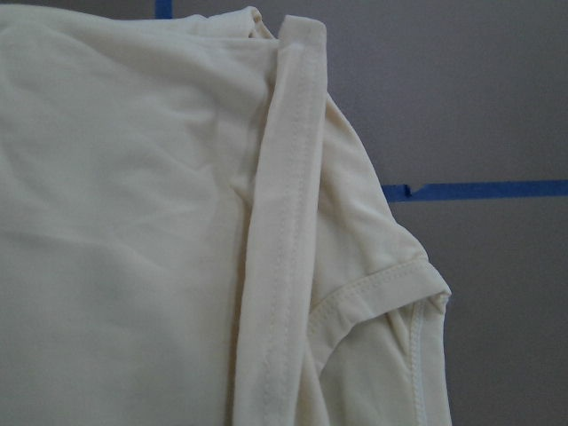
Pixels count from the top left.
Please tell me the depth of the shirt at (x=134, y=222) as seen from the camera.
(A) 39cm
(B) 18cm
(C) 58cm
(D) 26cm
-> B
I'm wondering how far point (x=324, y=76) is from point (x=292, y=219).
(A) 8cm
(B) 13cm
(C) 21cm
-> A
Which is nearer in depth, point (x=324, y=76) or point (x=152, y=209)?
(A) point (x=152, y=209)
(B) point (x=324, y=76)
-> A
